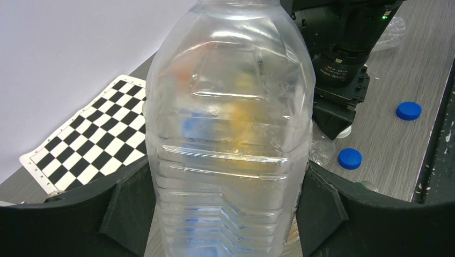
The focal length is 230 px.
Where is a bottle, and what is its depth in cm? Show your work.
Pixel: (228, 107)
Edge pixels: (146, 128), (312, 128)
Size in the image = 312 - 146 = 166 px
Actual size ≈ 6.9 cm
Distance from the camera = focal length × actual size / size in the image = 230 × 6.9 / 166 = 9.6 cm
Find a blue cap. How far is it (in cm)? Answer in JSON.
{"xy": [410, 109], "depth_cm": 35.3}
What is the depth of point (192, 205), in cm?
10.7
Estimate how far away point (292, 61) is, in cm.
8.8
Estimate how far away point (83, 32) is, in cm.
58.4
